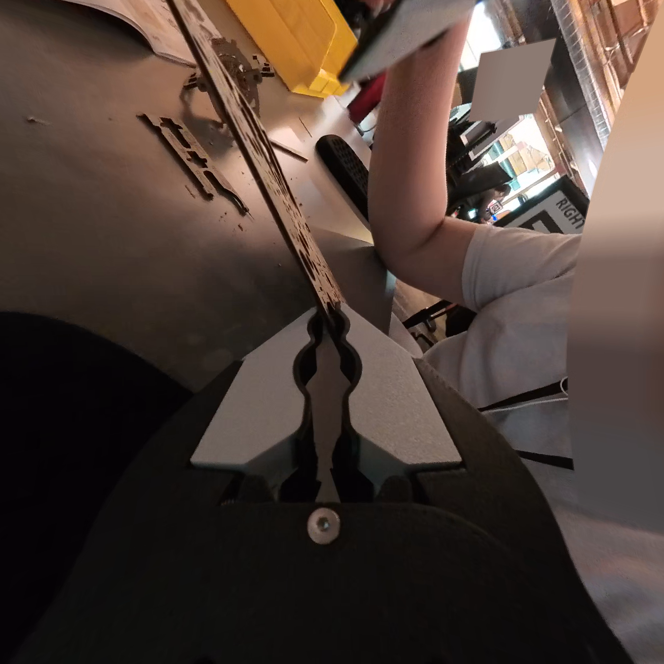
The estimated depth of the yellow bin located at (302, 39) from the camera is 16 inches.
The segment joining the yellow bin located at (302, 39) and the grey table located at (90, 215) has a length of 18 inches.
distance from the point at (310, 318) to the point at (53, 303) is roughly 4 inches
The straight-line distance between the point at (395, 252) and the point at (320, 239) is 5 inches.
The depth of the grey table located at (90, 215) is 6 inches.
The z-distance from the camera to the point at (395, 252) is 15 inches.
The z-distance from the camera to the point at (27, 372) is 4 inches.
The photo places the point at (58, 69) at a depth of 6 inches.
